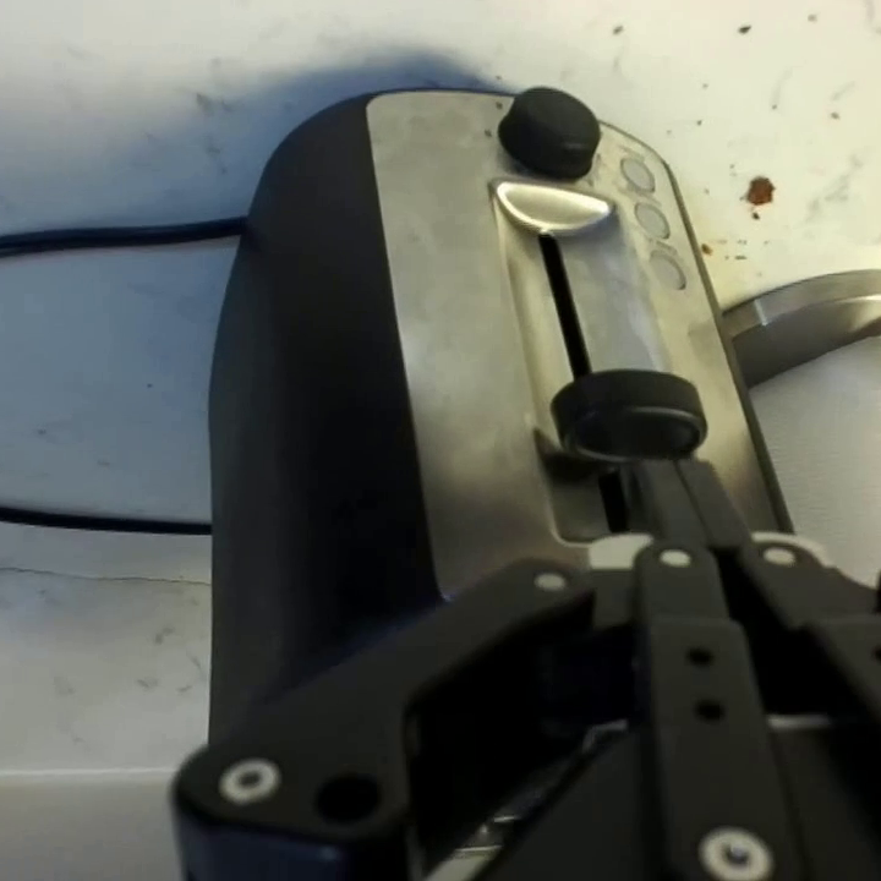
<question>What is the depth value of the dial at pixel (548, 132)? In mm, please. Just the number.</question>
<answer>249</answer>
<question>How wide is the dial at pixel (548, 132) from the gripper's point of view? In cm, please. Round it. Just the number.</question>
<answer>3</answer>
